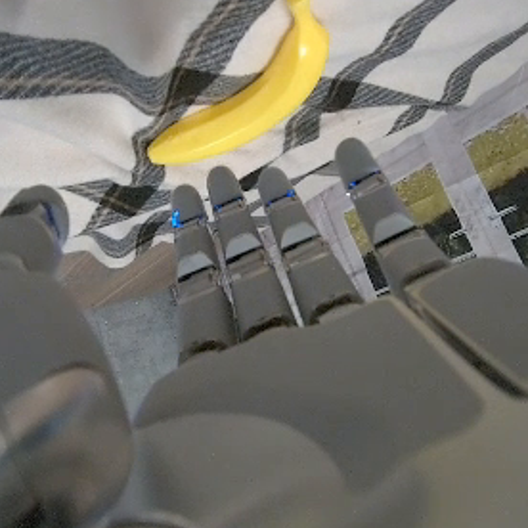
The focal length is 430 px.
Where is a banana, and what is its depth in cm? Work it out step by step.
Pixel: (274, 94)
Opposite edges: (192, 162), (318, 20)
Size in pixels = sqrt((318 - 192)**2 + (162 - 20)**2) = 190 px
Physical size ~ 13.4 cm
Distance = focal length * physical size / size in pixels = 430 * 13.4 / 190 = 30.3 cm
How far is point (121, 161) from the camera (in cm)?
33.8
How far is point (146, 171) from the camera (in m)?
0.37
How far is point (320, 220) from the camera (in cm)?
72.1
